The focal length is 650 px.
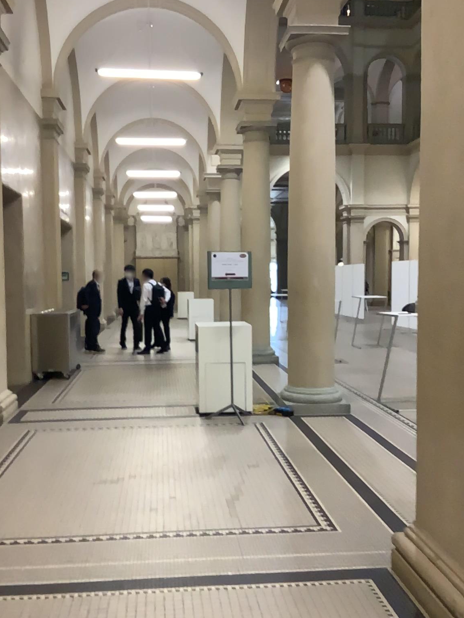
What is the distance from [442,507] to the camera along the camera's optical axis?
290 centimetres

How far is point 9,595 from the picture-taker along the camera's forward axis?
311 cm

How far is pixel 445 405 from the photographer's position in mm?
2904

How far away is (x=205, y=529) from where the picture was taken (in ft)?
12.8

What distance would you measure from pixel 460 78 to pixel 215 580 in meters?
2.63

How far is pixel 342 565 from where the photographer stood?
3.46 metres

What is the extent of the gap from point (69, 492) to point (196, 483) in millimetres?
889

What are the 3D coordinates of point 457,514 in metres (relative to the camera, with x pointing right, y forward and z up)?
(0.97, 2.82, -0.88)

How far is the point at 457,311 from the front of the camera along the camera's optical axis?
9.45ft

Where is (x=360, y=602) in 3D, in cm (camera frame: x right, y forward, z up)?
(61, 308, -139)

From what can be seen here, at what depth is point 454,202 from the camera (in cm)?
285

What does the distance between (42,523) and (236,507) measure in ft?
4.03

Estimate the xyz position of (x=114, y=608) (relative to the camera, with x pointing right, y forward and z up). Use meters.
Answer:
(-0.54, 2.99, -1.39)

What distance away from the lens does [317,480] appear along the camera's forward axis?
4668mm

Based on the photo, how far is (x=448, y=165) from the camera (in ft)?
9.34
